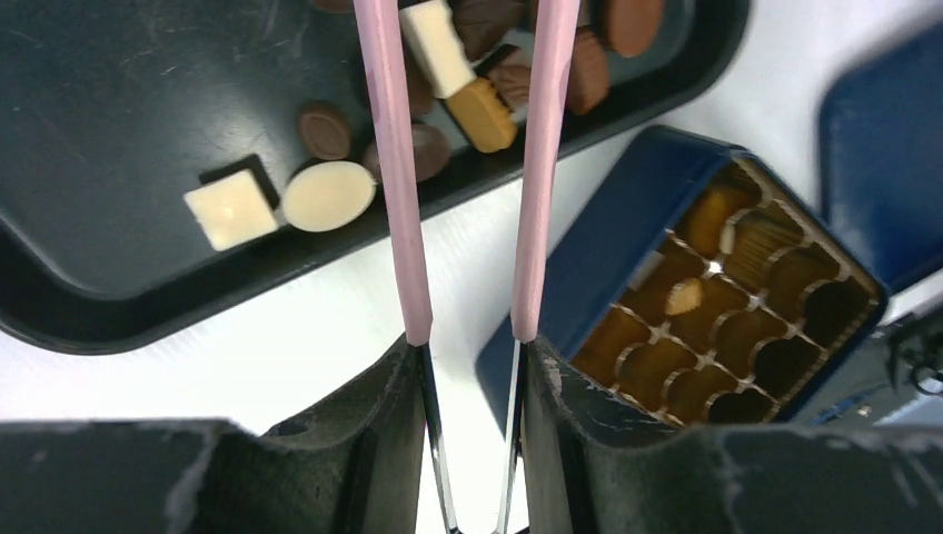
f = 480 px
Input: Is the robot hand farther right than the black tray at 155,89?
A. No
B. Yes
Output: B
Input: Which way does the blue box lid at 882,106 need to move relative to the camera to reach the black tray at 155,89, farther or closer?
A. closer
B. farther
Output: A
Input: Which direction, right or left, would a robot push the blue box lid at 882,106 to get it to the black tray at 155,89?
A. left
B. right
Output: A
